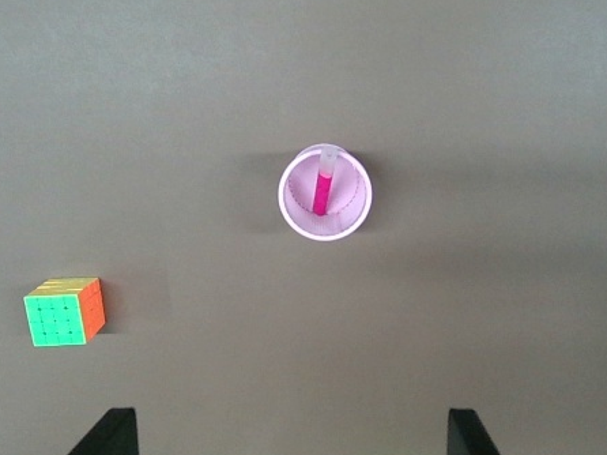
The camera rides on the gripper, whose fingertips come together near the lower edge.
State whether the pink cup @ (345, 215) appears left or right of the gripper.
Answer:
right
Left or right: which way must the jaws travel to line up with the pink marker @ (330, 153)?
Answer:
right
Robot, how far up or down in your own frame do you need to shift to line up with the pink cup @ (345, 215) (cm)? Use signs: + is up.
Answer:
5.4
Which direction along the image's vertical axis must the gripper shift to point at the pink marker @ (330, 153)?
Answer:
up
How far does the hand need to go straight ahead to be even with the pink cup @ (345, 215) (cm)?
Answer:
41.7
